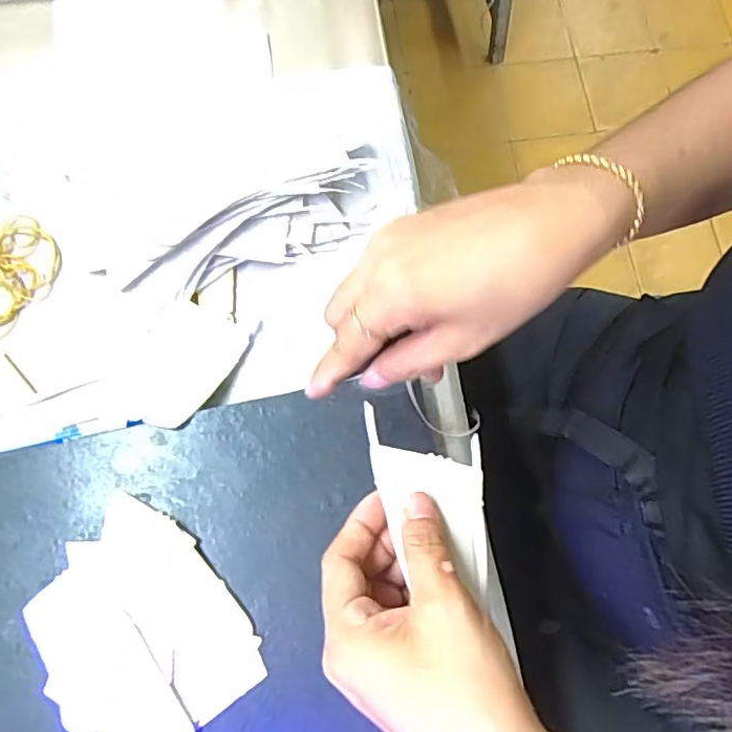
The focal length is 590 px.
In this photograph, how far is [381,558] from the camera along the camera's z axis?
0.907 ft

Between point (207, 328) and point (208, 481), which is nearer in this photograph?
point (208, 481)

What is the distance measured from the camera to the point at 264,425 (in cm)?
36.2

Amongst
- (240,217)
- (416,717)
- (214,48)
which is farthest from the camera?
(214,48)

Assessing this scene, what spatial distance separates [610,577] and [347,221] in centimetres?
30.9

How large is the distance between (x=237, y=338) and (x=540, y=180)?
224mm

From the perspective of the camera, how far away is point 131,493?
1.153 feet

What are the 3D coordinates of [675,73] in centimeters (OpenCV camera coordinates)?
(71.5, -67.3, 132.8)

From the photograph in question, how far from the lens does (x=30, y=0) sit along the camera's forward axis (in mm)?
474

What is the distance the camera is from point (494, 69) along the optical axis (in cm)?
131.7

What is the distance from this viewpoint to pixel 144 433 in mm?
360

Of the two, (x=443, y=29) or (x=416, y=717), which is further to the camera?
(x=443, y=29)

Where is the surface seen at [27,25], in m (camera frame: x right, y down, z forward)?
(-0.258, -0.260, 0.463)

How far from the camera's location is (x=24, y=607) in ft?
1.092

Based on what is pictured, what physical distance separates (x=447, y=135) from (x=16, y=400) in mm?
1110

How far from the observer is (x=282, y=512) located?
35.2 cm

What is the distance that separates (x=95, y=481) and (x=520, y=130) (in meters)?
1.204

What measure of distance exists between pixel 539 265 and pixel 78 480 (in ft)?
0.945

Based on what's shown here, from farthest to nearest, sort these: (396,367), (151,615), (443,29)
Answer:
(443,29) > (151,615) > (396,367)

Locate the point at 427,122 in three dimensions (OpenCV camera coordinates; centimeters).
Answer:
(13.4, -53.0, 127.5)

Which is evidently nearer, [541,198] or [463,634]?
[463,634]

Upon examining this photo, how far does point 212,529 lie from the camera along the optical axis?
347 mm

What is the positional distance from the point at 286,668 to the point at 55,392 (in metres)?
0.224
